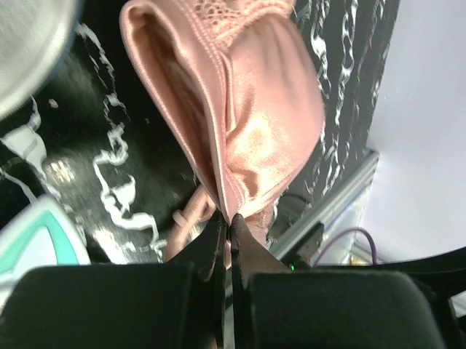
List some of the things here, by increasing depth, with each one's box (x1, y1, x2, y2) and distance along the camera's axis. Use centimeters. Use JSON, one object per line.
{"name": "white plate", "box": [0, 0, 83, 119], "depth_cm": 10.8}
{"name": "white and teal iron", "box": [0, 196, 90, 311], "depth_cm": 12.7}

